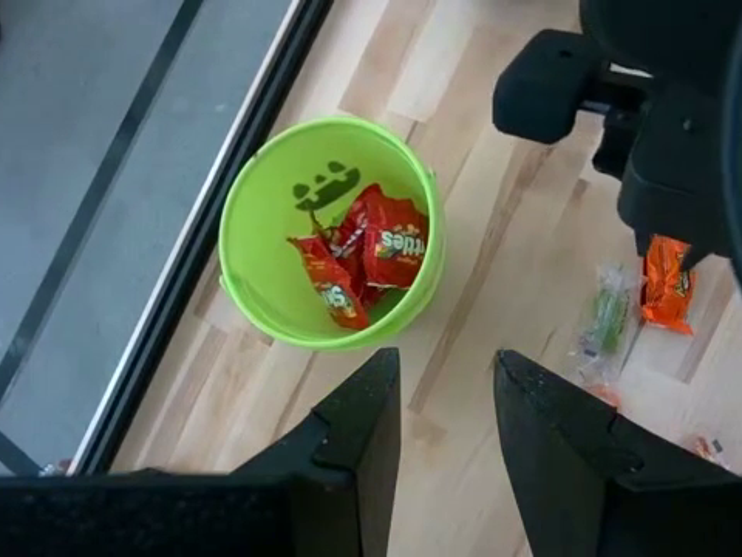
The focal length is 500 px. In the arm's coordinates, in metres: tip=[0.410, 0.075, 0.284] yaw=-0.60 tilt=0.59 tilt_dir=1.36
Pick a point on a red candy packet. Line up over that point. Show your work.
Red candy packet: pixel (396, 231)
Going straight down, the gripper lands at: (510, 377)
Offset right in the image ≈ -0.073 m
Offset up in the image ≈ 0.101 m
Image right, in the arm's axes = (cos(yaw), sin(yaw)) = (cos(-0.60), sin(-0.60)) = (0.825, -0.565)
Image up, in the arm's axes = (-sin(yaw), cos(yaw)) = (0.565, 0.825)
Move = offset right * image right + offset up * image up = -0.073 * (0.825, -0.565) + 0.101 * (0.565, 0.825) = (-0.003, 0.125) m
Target = tip + move = (0.410, 0.075) + (-0.003, 0.125) = (0.407, 0.200) m
Length of the move = sqrt((-0.003)^2 + 0.125^2) = 0.125 m
Lined up already (within 0.02 m)? 0.125 >= 0.02, so no
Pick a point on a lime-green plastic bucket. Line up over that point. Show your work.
Lime-green plastic bucket: pixel (339, 153)
Going straight down, the gripper lands at: (510, 377)
Offset right in the image ≈ -0.111 m
Offset up in the image ≈ 0.158 m
Image right, in the arm's axes = (cos(yaw), sin(yaw)) = (cos(-0.60), sin(-0.60)) = (0.825, -0.565)
Image up, in the arm's axes = (-sin(yaw), cos(yaw)) = (0.565, 0.825)
Move = offset right * image right + offset up * image up = -0.111 * (0.825, -0.565) + 0.158 * (0.565, 0.825) = (-0.002, 0.193) m
Target = tip + move = (0.410, 0.075) + (-0.002, 0.193) = (0.408, 0.268) m
Length of the move = sqrt((-0.002)^2 + 0.193^2) = 0.193 m
Lined up already (within 0.02 m)? 0.193 >= 0.02, so no
